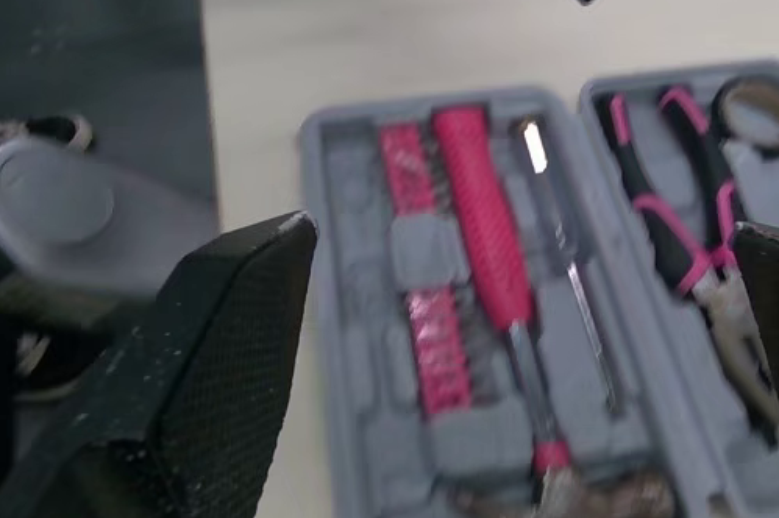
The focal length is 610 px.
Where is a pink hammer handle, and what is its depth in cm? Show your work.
Location: (486, 220)
Opposite edges: (461, 224), (510, 211)
Size in the image = sqrt((510 - 461)^2 + (224 - 211)^2) = 51 px
Physical size: about 2.1 cm
Depth = focal length * physical size / size in the image = 610 * 2.1 / 51 = 25.1 cm
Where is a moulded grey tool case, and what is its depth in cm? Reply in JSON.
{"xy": [398, 457], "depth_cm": 20.8}
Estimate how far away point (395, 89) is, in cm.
30.0
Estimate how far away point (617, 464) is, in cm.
21.2
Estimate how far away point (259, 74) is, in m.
0.301
